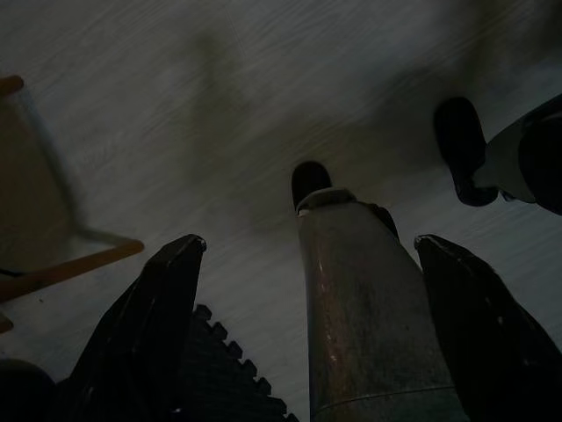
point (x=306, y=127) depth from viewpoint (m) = 0.582
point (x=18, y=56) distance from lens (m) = 0.573
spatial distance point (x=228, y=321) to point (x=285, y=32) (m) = 0.503
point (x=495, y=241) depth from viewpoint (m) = 0.607
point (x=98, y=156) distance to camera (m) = 0.607
